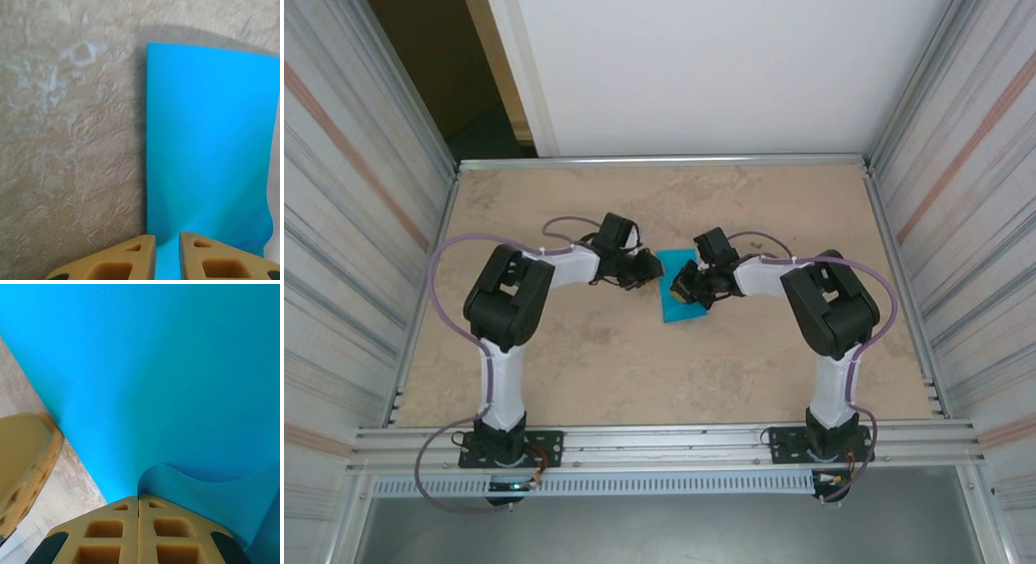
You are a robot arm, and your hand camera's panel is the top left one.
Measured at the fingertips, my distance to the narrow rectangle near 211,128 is 2 in.
